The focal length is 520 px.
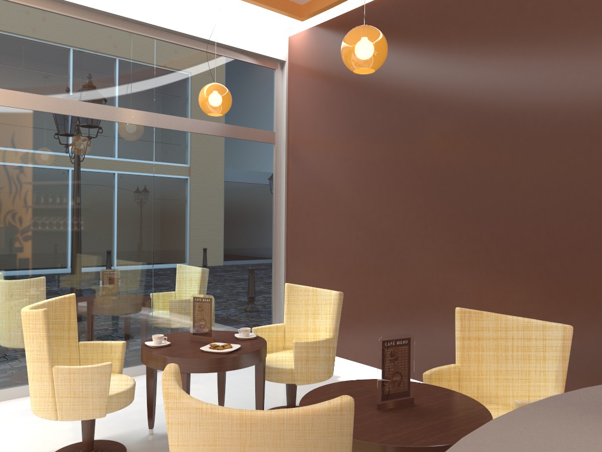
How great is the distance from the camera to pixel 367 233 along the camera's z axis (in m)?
5.32

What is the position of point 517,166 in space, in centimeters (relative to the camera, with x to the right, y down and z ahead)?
(165, -46, 398)

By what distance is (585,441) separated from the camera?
1018 mm

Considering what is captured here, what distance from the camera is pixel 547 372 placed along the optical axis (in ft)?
9.38

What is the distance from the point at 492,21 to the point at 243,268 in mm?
3577

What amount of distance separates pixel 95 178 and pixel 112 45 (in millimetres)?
1291

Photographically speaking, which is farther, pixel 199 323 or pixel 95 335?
pixel 95 335

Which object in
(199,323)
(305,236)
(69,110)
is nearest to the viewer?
(199,323)

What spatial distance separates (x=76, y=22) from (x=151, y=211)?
1879 mm

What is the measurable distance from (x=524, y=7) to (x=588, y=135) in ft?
3.79

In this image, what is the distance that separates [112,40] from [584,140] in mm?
4196

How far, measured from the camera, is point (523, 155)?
3935mm

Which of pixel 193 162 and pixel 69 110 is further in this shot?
pixel 193 162

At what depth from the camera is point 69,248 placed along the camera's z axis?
4.77m

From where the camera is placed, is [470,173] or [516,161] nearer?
[516,161]

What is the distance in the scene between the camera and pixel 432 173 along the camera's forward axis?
4.68 metres

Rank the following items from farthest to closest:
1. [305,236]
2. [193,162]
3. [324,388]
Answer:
[305,236] > [193,162] > [324,388]

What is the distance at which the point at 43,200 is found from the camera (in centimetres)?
463

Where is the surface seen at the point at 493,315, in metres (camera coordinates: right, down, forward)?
(1.18, 0.54, 3.18)

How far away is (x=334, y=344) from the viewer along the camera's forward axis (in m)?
3.98

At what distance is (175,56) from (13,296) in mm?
2813

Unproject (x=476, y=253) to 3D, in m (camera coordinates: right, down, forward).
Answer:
(1.44, 0.23, 4.29)

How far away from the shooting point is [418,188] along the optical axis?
4806 mm
